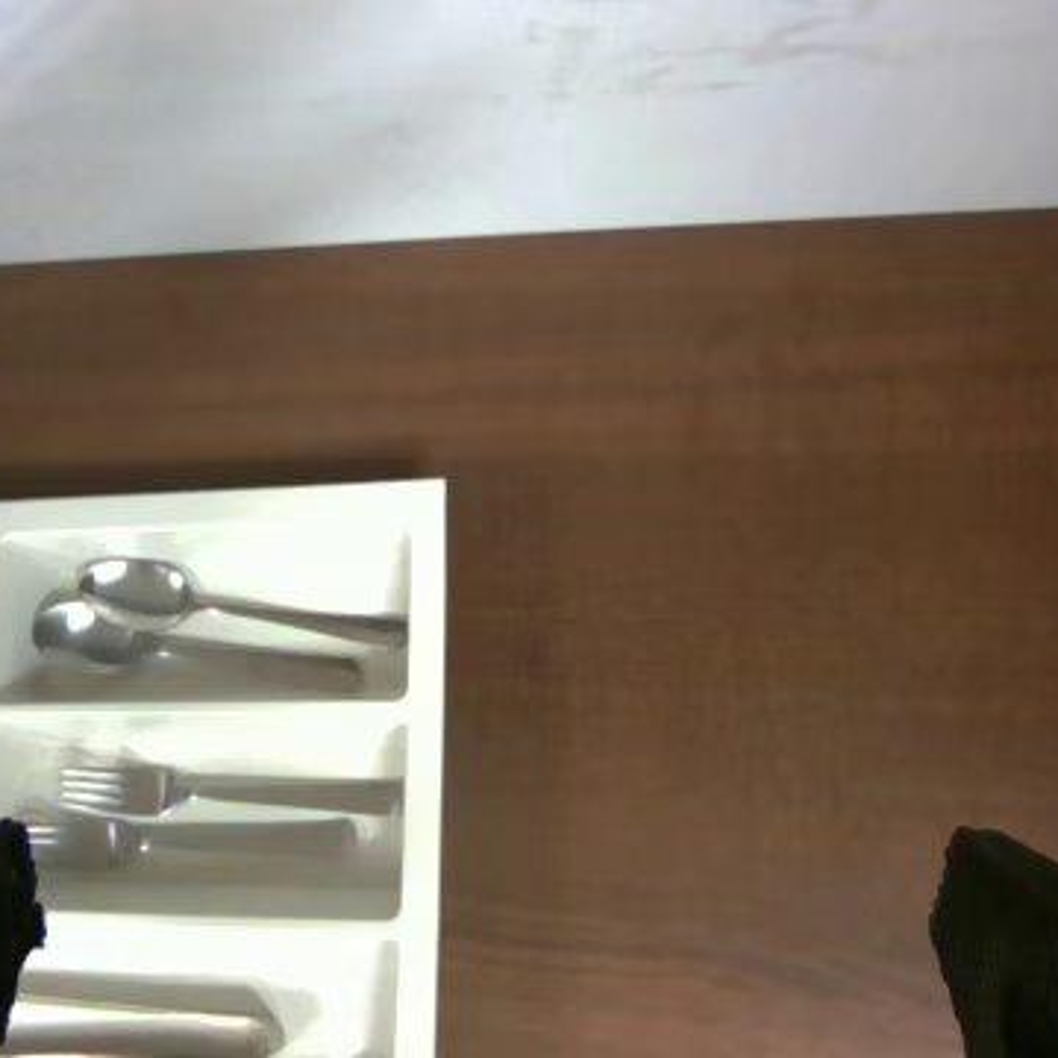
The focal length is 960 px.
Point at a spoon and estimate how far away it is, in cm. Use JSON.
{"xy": [107, 648], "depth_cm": 53.5}
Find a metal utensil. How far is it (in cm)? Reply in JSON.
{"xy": [145, 592], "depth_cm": 54.2}
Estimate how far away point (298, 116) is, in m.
0.516
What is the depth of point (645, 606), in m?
0.512
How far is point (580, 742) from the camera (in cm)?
49.6
